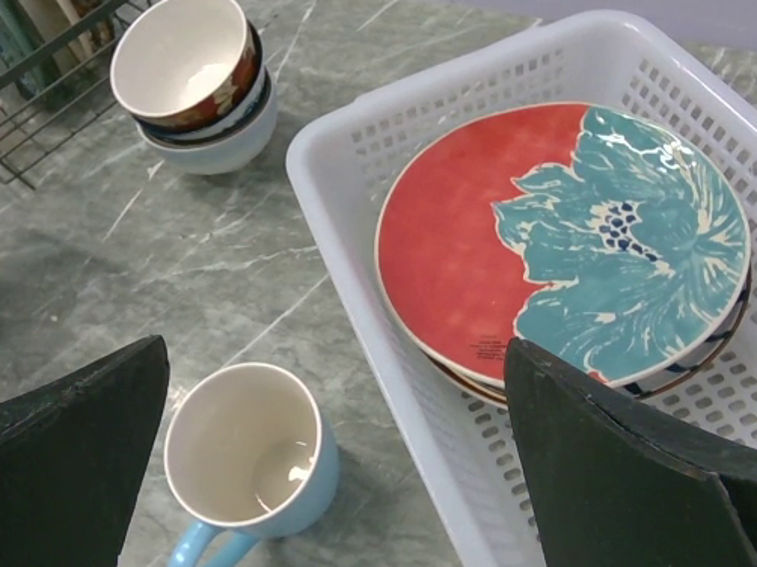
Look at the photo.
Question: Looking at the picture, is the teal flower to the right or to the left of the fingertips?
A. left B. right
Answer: B

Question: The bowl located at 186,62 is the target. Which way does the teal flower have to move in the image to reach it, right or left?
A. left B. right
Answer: A

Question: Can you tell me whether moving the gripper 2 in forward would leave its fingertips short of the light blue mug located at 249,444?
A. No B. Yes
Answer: B

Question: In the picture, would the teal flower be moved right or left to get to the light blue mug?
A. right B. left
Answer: B

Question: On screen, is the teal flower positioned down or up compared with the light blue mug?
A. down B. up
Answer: B

